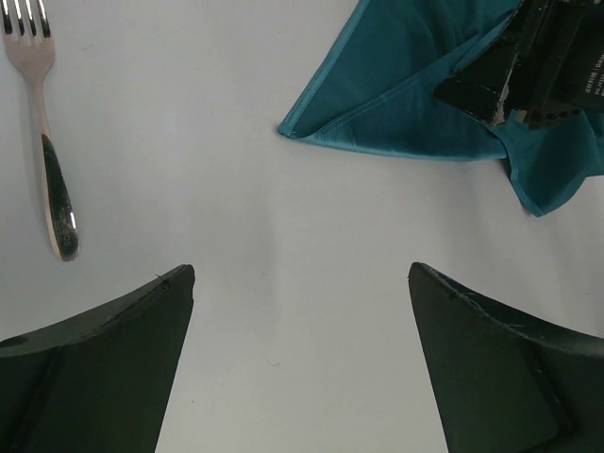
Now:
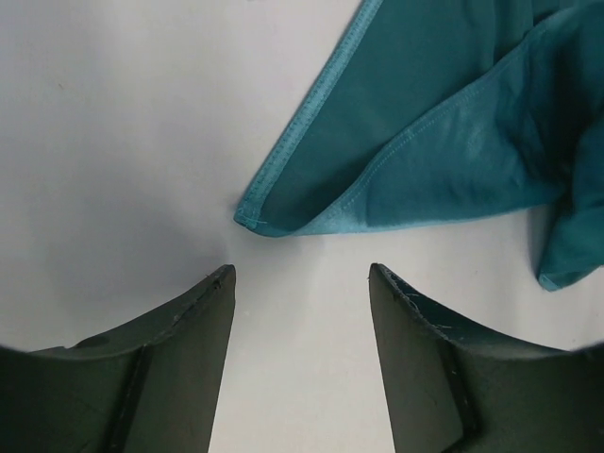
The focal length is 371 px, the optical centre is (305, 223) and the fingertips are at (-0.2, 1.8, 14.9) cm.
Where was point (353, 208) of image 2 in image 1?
[345, 132]
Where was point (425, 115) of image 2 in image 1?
[394, 87]
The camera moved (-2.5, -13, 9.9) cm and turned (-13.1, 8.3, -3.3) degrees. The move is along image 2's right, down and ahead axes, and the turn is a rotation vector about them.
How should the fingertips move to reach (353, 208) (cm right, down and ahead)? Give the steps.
Same point in image 1: (345, 132)
Lens distortion: small
With the camera's turn undone = (345, 132) rotated by (13.1, -8.3, 3.3) degrees = (300, 37)
Shift in y = 37 - 208 = -171 px
Pixels from centre = 37 - 223 = -186 px
Depth = (focal length * move down - pixels from centre * move ahead) / shift = (371 * (-13) - (-186) * 9.9) / (-171) = (-4823 - (-1841.4)) / (-171) = -2981.6 / (-171) = 17.4 cm
Right of the camera = (x - centre x) * depth / focal length = (353 - 305) * 17.4 / 371 = 2.3 cm
Down from the camera = (y - centre y) * depth / focal length = (208 - 223) * 17.4 / 371 = -0.7 cm
From the fingertips = (right, down, depth) - fingertips = (2.3, -0.7, 17.4) - (-0.2, 1.8, 14.9) = (2.5, -2.5, 2.5) cm
Is that point where the fingertips would close? no
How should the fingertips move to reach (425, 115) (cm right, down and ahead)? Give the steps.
Same point in image 1: (394, 87)
Lens distortion: small
With the camera's turn undone = (394, 87) rotated by (13.1, -8.3, 3.3) degrees = (356, -10)
Shift in y = -10 - 115 = -125 px
Pixels from centre = -10 - 223 = -233 px
Depth = (focal length * move down - pixels from centre * move ahead) / shift = (371 * (-13) - (-233) * 9.9) / (-125) = (-4823 - (-2306.7)) / (-125) = -2516.3 / (-125) = 20.1 cm
Right of the camera = (x - centre x) * depth / focal length = (425 - 305) * 20.1 / 371 = 6.5 cm
Down from the camera = (y - centre y) * depth / focal length = (115 - 223) * 20.1 / 371 = -5.9 cm
From the fingertips = (right, down, depth) - fingertips = (6.5, -5.9, 20.1) - (-0.2, 1.8, 14.9) = (6.7, -7.7, 5.2) cm
Is that point where the fingertips would close? no
